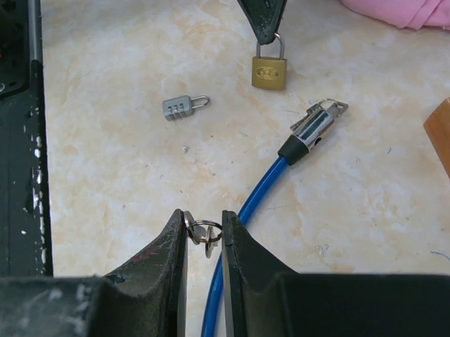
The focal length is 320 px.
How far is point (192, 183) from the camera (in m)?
0.34
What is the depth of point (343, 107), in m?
0.32
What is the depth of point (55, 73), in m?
0.42
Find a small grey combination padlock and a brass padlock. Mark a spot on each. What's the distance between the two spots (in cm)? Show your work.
Small grey combination padlock: pixel (179, 106), depth ≈ 35.8 cm
Brass padlock: pixel (269, 66), depth ≈ 33.8 cm
Difference in the image plane ≈ 10.4 cm
Depth difference = 35.8 - 33.8 = 2.0 cm
Straight-line distance = sqrt(difference in the image plane^2 + depth difference^2) = sqrt(10.4^2 + 2.0^2) = 10.6 cm
